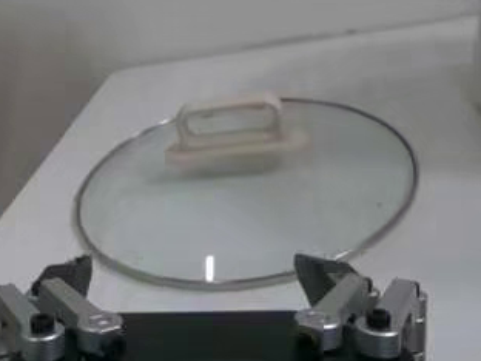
Next: overall length of the lid. Answer in metres. Answer: About 0.273 m
